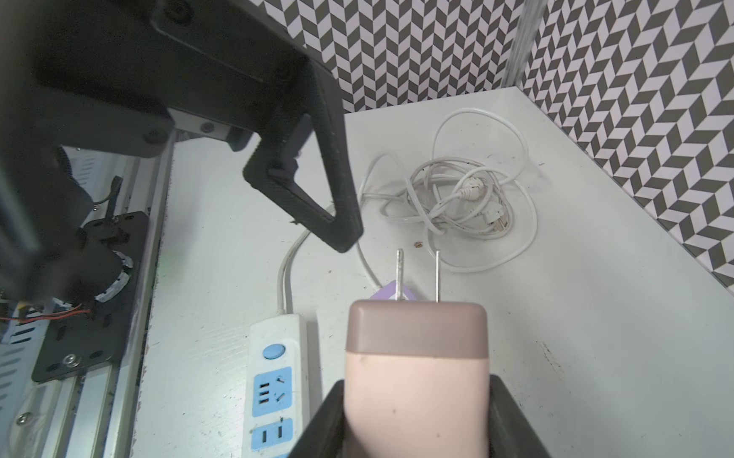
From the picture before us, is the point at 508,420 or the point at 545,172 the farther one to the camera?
the point at 545,172

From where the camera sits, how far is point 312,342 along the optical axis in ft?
1.053

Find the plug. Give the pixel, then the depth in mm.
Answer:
[416,366], 72 mm

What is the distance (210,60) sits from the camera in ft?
0.383

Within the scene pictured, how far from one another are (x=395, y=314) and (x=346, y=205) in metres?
0.061

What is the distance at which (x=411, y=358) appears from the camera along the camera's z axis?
0.237ft

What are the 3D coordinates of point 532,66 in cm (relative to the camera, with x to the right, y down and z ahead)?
(37.9, -34.8, 60.9)

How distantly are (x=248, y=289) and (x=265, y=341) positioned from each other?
9.0 cm

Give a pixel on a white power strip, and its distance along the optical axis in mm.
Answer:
(274, 366), 283 mm

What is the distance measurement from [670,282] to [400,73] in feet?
1.900

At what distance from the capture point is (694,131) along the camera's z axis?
342 millimetres

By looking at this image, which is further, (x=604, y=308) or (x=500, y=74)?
(x=500, y=74)

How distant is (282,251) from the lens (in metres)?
0.398

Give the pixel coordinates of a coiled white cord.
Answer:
(464,192)

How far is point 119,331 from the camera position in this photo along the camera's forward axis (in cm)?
33.8

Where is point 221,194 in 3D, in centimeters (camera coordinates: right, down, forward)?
(-21.8, -4.7, 47.1)

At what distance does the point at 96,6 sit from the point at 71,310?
0.372 metres

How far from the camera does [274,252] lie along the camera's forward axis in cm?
39.9

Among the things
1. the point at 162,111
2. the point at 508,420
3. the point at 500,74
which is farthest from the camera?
the point at 500,74

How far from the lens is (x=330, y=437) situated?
0.066 m
